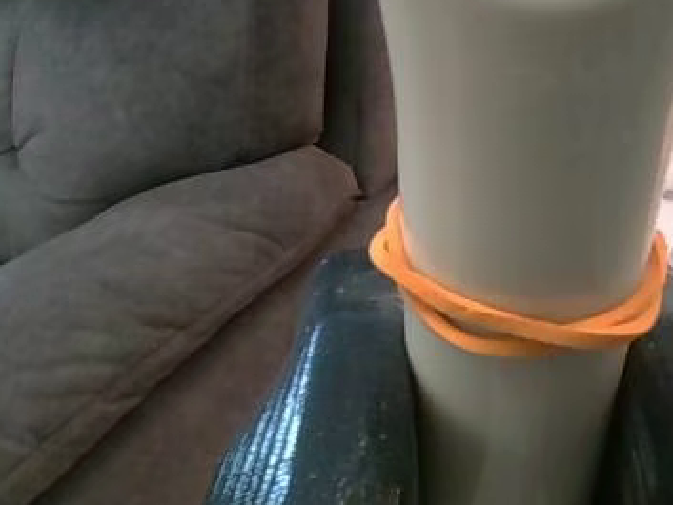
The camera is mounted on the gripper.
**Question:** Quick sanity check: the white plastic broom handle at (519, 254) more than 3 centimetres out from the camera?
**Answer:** Yes.

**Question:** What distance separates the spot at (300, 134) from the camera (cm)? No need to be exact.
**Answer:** 78 centimetres.

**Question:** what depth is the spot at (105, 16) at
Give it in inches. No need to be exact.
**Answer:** 31 inches.

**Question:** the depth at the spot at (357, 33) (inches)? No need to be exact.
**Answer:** 31 inches.

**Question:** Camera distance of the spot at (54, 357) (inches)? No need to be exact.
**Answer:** 22 inches.

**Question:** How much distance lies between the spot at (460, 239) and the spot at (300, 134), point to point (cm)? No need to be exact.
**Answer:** 74 centimetres.

